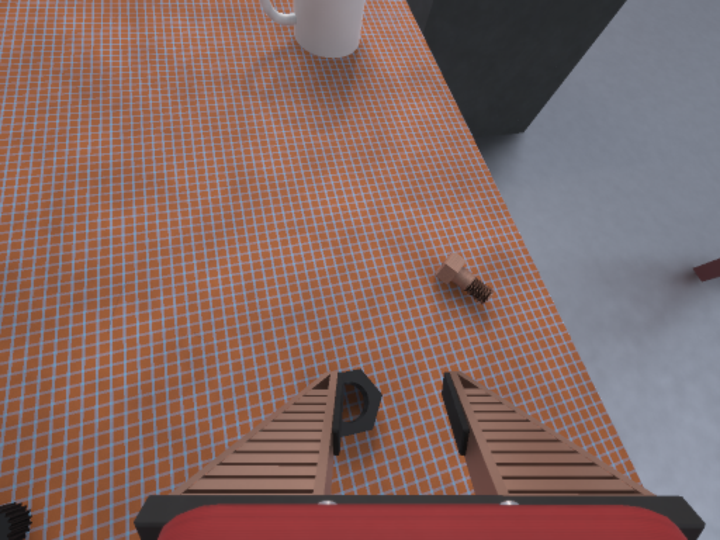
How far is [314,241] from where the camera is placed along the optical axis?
11.13 inches

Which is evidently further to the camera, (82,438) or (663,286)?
(663,286)

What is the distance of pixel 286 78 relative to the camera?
13.89 inches

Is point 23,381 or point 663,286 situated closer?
point 23,381

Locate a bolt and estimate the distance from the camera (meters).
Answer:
(463, 277), 0.268 meters

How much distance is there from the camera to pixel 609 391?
128.2cm

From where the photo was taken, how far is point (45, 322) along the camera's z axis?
228mm

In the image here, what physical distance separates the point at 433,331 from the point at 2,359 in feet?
0.970

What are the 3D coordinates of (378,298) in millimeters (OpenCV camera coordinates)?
(15, 23, 271)

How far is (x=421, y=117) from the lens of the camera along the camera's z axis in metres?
0.360

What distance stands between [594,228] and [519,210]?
37.9 centimetres

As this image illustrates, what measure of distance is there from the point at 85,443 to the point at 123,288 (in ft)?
0.331

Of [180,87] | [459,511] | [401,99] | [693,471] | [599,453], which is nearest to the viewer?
[459,511]

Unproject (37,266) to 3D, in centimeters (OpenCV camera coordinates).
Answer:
(-23.4, -0.3, 24.1)

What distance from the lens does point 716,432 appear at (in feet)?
4.206

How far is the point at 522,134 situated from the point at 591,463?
2.033 m

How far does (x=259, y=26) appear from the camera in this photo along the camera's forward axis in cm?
37.9

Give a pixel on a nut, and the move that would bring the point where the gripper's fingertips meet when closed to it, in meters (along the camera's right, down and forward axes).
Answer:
[370,402], offset (-0.004, 0.049, 0.105)

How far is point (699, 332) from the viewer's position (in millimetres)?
1451
